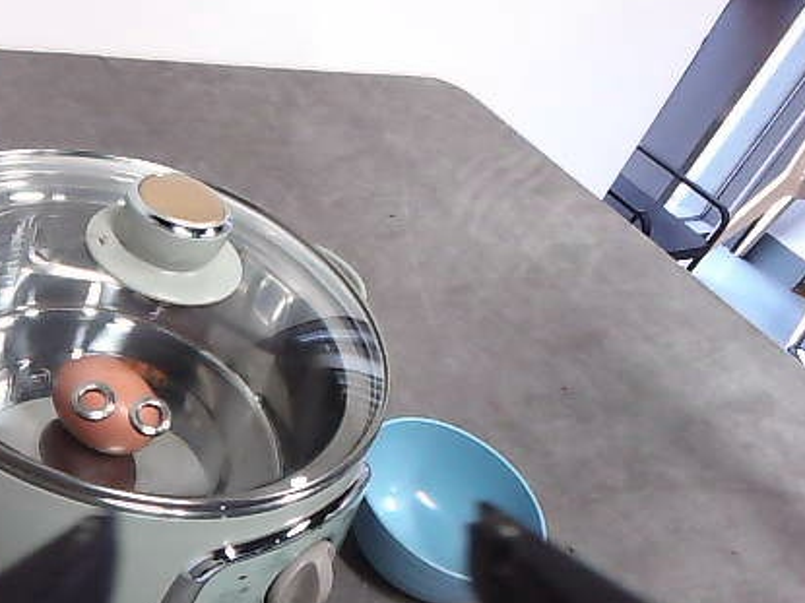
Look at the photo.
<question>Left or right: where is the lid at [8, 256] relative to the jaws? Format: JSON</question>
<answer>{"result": "left"}</answer>
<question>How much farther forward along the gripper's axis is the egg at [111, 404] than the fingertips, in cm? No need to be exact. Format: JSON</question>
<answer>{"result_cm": 28}</answer>
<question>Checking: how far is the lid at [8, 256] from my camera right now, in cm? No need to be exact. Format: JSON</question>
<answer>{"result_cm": 45}</answer>
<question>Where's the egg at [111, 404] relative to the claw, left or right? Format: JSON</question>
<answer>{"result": "left"}</answer>
